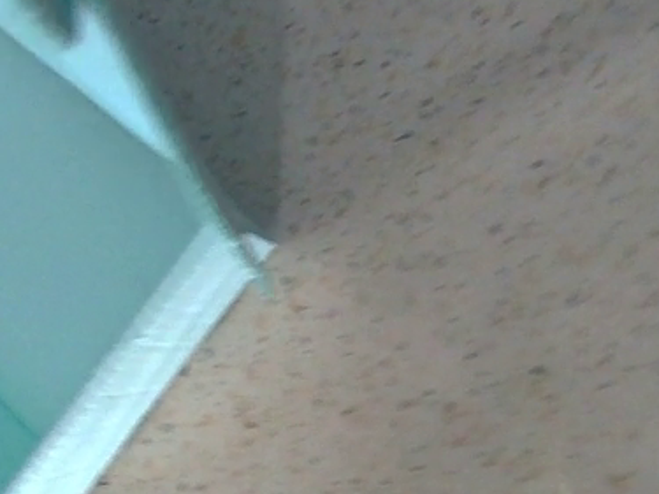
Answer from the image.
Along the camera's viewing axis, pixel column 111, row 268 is 22.1 centimeters out.
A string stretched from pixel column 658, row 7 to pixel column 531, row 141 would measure 4.8 centimeters.
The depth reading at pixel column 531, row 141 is 19.5 centimeters.
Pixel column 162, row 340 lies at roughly 18.2 centimeters from the camera.
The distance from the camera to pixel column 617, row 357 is 18.2 centimeters.
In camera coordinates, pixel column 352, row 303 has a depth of 20.1 centimeters.
